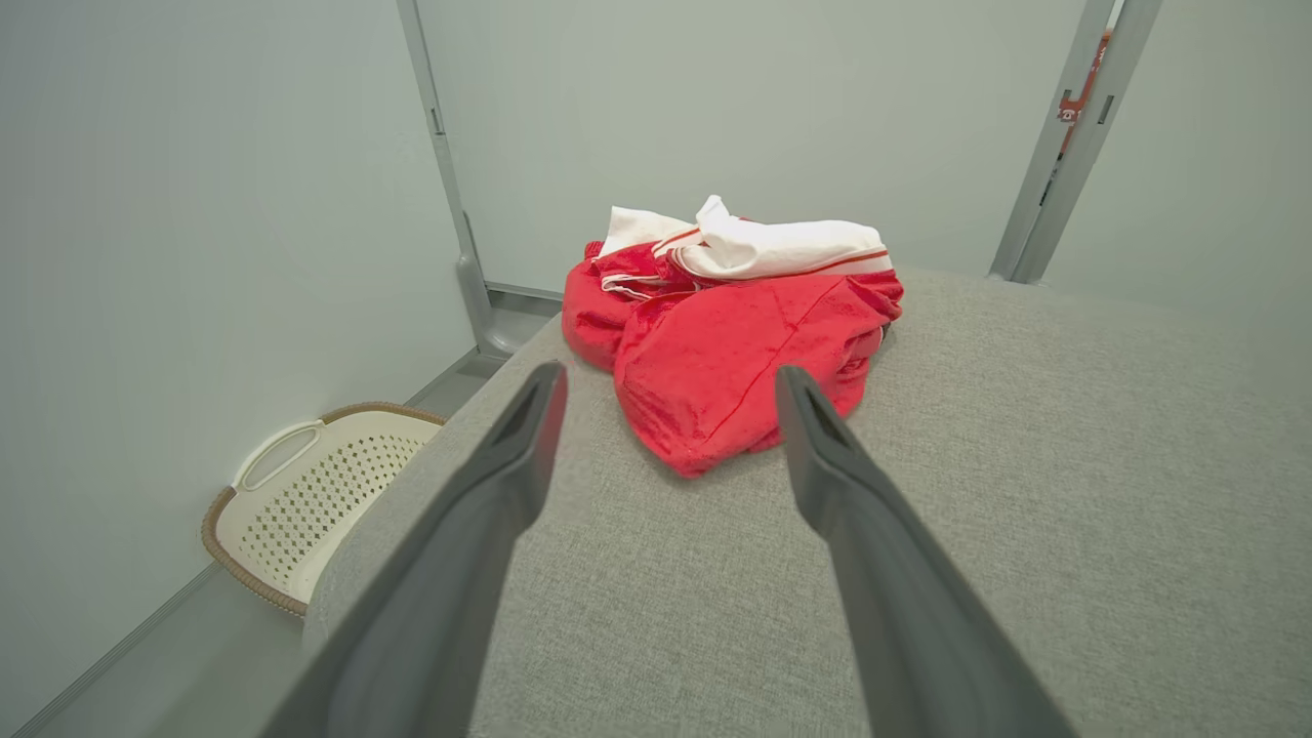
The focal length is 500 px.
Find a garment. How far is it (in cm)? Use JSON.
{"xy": [732, 343], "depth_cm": 31.2}
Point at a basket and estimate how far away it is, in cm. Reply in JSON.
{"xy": [308, 493], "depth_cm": 61.3}
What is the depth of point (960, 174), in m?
0.692
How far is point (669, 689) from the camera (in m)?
0.209
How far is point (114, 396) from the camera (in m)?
0.425
